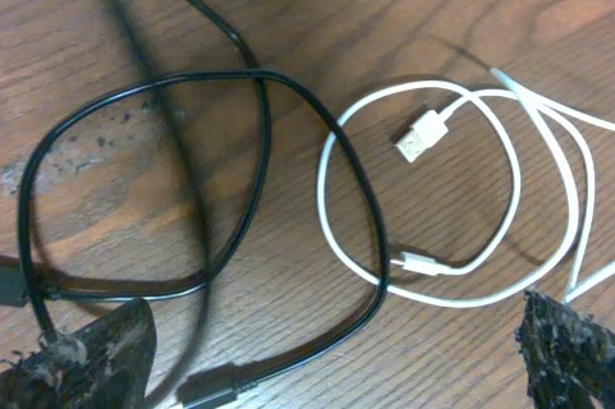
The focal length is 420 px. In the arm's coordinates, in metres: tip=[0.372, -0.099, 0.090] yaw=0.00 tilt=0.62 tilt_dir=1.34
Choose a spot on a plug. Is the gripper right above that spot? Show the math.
Plug: at (428, 131)
Going straight down, the gripper lands at: (296, 308)
Offset right in the picture: about 0.063 m
Offset up in the picture: about 0.085 m
Picture right, in the arm's axes = (cos(yaw), sin(yaw)) = (cos(0.00), sin(0.00)) = (1.000, 0.000)
Picture up, in the arm's axes = (-sin(yaw), cos(yaw)) = (0.000, 1.000)
Move = offset right * picture right + offset up * picture up = 0.063 * (1.000, 0.000) + 0.085 * (0.000, 1.000) = (0.063, 0.085) m
New position = tip + move = (0.372, -0.099) + (0.063, 0.085) = (0.435, -0.014) m
Distance to move = sqrt(0.063^2 + 0.085^2) = 0.106 m
Lined up (within 0.02 m)? 0.106 >= 0.02, so no
